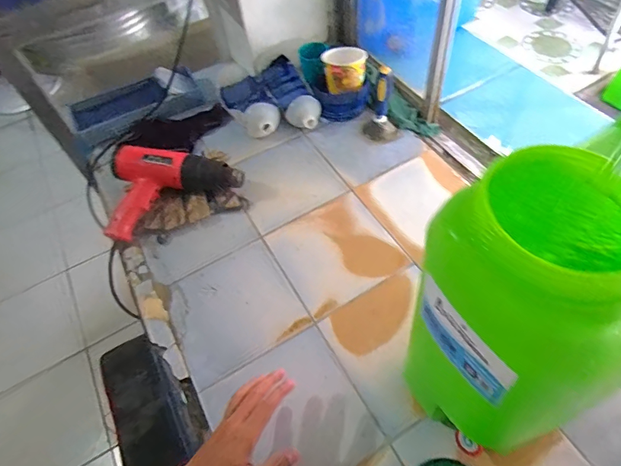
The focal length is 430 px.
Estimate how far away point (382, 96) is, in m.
0.869
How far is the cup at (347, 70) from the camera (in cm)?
96.5
